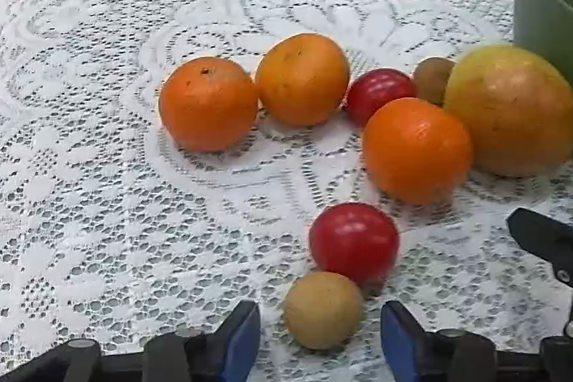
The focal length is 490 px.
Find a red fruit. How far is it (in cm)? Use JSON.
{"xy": [355, 240], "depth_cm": 16.9}
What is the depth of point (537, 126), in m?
0.197
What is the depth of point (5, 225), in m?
0.181
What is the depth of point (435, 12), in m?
0.339
